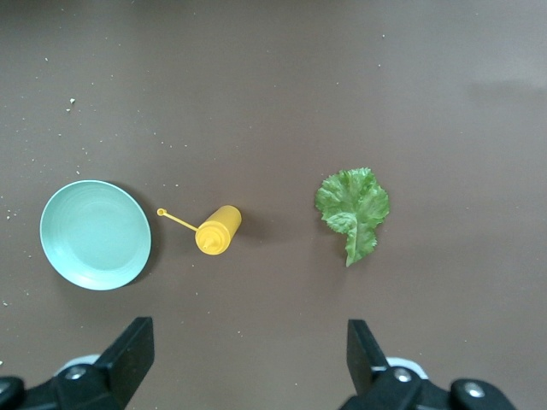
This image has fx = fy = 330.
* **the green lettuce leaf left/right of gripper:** right
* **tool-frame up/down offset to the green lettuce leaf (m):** up 0.022
